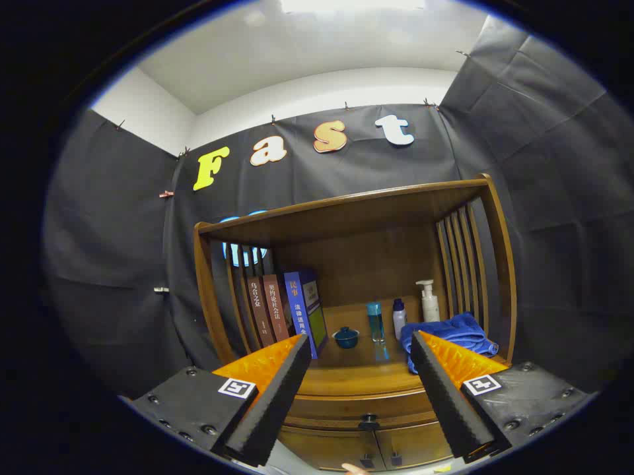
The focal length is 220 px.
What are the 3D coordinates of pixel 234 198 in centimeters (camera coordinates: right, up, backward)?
(-70.8, 37.5, -170.8)

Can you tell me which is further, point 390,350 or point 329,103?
point 329,103

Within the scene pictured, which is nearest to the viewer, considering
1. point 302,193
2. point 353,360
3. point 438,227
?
point 353,360

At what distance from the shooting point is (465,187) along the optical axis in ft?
0.99

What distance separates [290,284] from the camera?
1.688 feet

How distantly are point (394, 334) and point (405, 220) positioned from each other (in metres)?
0.39

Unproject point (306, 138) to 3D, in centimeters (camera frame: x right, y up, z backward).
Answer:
(-13.7, 100.4, -175.1)

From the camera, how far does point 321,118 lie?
1750 mm

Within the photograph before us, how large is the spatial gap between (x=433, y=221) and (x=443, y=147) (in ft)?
4.20

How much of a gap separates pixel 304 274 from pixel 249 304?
17.2cm

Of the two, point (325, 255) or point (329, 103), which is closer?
point (325, 255)

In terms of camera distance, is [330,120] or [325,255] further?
[330,120]

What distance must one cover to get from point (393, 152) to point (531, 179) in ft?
3.64

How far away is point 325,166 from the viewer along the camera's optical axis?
1.62 m

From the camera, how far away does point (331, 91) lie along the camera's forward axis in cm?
172.4

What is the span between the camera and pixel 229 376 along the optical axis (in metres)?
0.08

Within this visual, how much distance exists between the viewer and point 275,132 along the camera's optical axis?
1.88 m

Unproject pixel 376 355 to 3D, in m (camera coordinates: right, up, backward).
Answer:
(0.133, -0.333, -0.443)

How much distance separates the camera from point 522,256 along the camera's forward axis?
0.65 metres

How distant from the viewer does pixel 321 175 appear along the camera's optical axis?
5.270ft

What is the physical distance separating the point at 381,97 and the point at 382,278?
1.98 m

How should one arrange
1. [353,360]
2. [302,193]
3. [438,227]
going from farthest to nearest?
[302,193] → [438,227] → [353,360]

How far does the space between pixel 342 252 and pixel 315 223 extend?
0.931 feet
